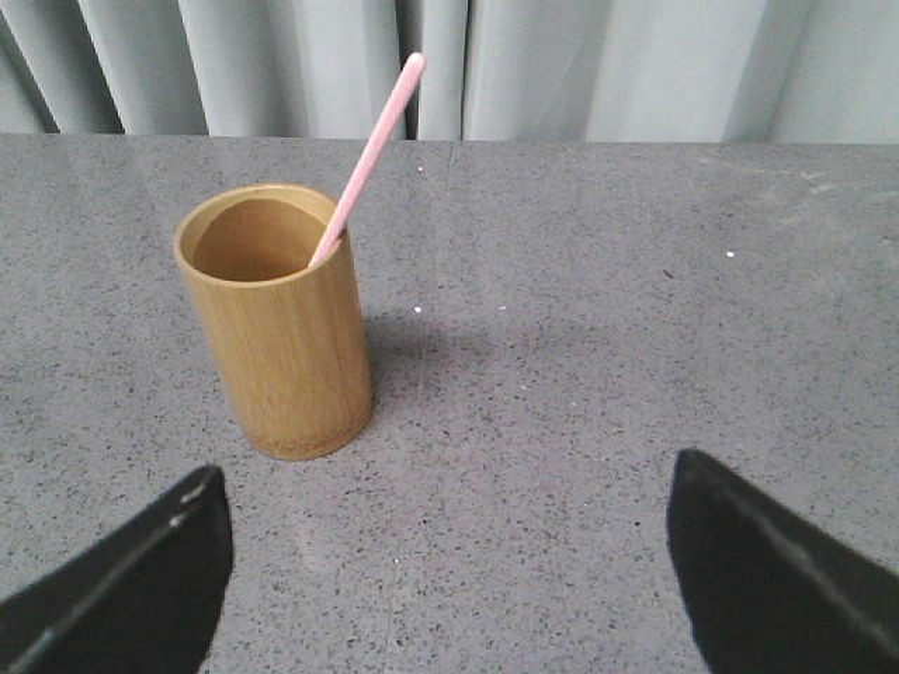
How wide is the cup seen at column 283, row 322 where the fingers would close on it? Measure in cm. 7.4 centimetres
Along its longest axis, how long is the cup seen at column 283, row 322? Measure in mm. 147 millimetres
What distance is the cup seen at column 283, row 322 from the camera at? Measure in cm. 30.8 centimetres
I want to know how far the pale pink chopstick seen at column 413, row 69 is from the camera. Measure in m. 0.257 metres
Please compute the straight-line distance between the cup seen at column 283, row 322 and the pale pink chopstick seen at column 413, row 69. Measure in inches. 4.8 inches
